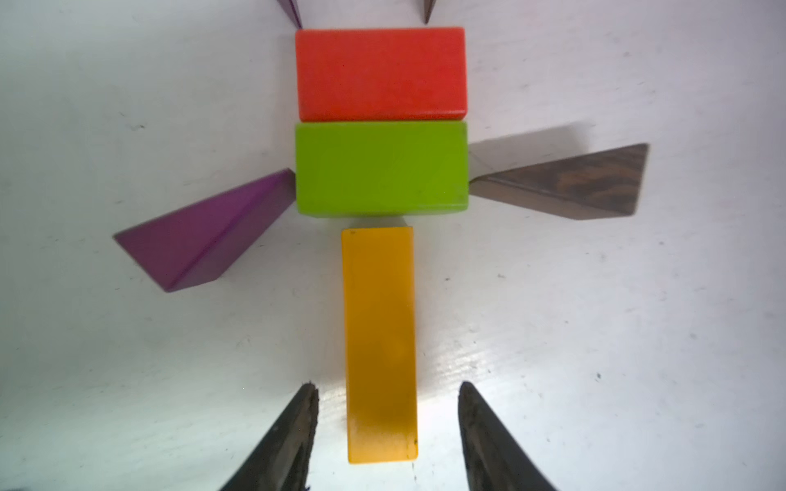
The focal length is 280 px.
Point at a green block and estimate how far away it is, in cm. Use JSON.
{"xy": [381, 168], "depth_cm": 9.6}
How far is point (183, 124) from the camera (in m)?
0.121
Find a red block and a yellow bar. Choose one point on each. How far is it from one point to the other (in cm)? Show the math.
Red block: pixel (381, 74), depth: about 9.7 cm
Yellow bar: pixel (380, 323), depth: about 10.6 cm
Offset across the image: about 8.4 cm
Depth offset = 10.6 - 9.7 = 0.9 cm
Straight-line distance = sqrt(offset across the image^2 + depth offset^2) = sqrt(8.4^2 + 0.9^2) = 8.4 cm
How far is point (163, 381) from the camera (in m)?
0.123
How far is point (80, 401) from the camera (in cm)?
12.2
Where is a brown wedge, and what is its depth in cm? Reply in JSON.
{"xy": [574, 185], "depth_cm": 10.1}
